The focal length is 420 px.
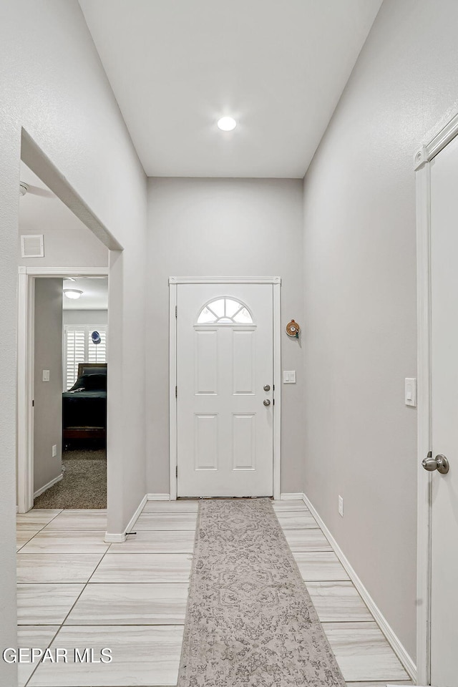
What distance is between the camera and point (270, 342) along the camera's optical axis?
3.86m

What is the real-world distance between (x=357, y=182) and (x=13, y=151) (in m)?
1.76

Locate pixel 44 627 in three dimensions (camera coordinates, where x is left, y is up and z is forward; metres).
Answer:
(0.86, -1.32, 1.97)

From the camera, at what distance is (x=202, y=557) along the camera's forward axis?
8.77 ft

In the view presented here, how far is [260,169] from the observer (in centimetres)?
373

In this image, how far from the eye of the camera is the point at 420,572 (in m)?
1.58

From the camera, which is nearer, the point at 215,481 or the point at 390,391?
the point at 390,391

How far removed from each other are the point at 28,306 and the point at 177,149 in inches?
76.0

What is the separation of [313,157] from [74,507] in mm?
3597

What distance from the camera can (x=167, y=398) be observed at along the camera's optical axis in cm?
383

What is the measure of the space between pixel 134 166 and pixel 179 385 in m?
1.86

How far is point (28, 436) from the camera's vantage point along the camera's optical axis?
3.79 m

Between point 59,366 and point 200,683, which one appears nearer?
point 200,683

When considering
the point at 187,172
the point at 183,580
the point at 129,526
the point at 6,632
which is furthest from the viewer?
the point at 187,172

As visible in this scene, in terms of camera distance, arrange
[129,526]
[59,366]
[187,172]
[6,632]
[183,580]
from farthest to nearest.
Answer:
[59,366] > [187,172] > [129,526] > [183,580] > [6,632]

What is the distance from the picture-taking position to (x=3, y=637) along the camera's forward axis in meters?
1.25

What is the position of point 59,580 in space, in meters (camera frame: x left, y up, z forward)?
(0.95, -1.34, 2.39)

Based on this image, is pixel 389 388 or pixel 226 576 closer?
pixel 389 388

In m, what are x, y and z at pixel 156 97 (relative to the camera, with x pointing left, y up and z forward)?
(0.46, 1.57, 2.70)

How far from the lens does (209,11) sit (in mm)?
2041

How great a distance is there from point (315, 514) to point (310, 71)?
3.05 m

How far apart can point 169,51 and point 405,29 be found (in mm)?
1229

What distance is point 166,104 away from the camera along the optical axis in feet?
9.11
